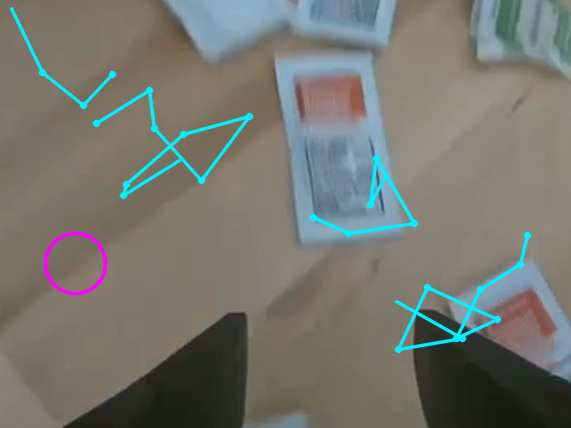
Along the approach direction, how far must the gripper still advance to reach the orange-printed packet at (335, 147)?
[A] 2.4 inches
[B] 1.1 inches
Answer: A
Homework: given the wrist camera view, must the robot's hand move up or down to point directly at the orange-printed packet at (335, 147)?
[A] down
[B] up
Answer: B
